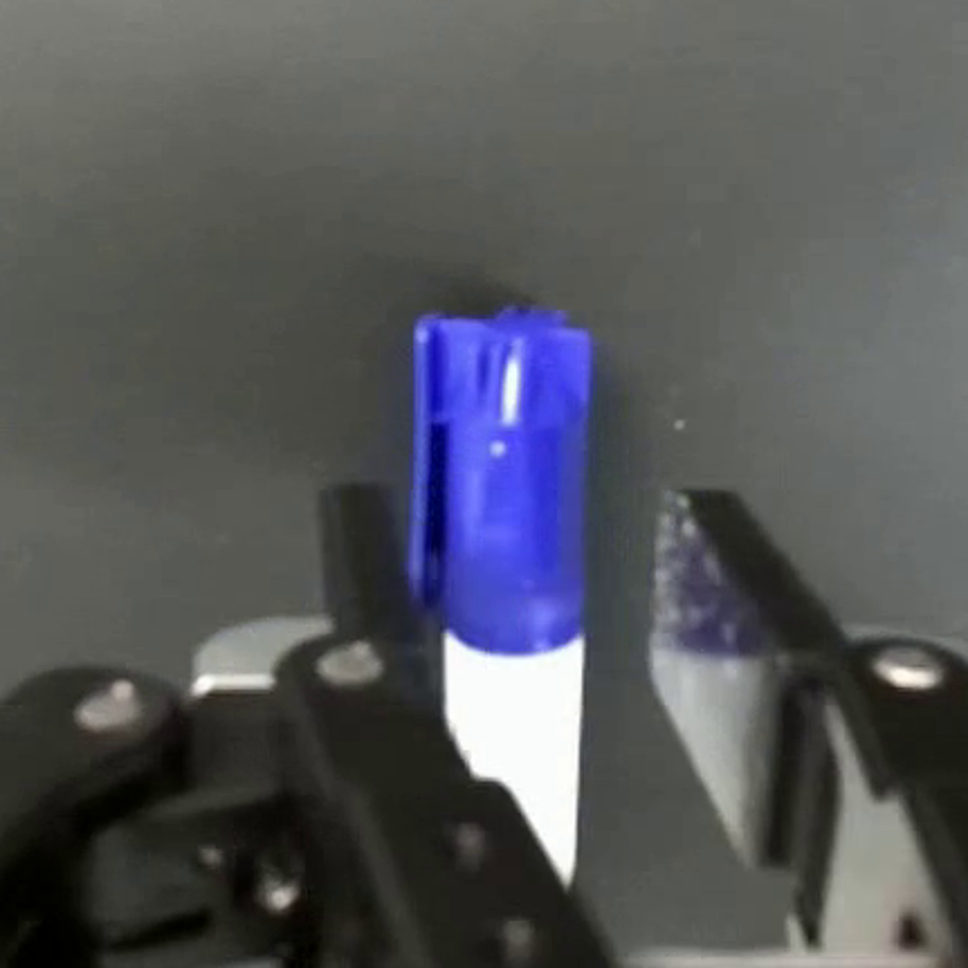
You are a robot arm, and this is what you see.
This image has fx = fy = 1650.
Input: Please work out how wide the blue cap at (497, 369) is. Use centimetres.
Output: That'd be about 1.9cm.
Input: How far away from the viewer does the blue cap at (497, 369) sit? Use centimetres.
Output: Close to 17.7cm.
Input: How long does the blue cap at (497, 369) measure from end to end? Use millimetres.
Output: Somewhere around 39mm.
